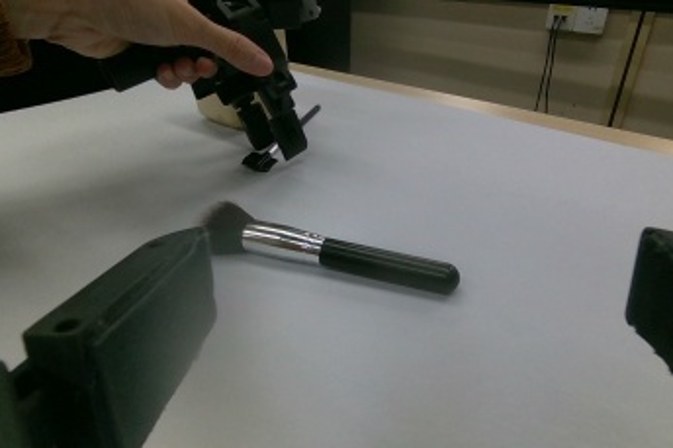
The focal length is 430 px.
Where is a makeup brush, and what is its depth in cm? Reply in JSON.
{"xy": [241, 233], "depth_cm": 25.8}
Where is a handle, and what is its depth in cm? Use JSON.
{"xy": [425, 274], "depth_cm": 23.3}
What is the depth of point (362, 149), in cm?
39.8
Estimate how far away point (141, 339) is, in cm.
6.3
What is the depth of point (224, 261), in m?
0.262
